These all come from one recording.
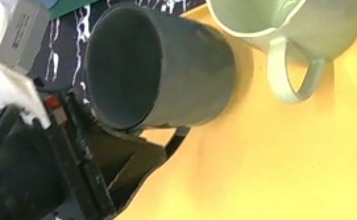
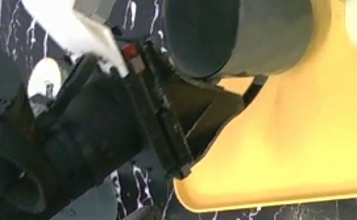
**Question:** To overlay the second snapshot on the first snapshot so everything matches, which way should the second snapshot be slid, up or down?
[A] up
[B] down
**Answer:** B

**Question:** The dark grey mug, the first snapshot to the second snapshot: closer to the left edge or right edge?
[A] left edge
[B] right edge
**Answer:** B

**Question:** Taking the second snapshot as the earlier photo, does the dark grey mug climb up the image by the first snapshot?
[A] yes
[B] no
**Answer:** B

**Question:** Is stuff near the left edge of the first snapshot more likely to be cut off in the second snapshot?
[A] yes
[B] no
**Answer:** B

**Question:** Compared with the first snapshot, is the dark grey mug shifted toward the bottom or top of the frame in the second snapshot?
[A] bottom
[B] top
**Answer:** B

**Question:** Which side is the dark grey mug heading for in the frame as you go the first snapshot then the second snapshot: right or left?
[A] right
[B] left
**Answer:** A

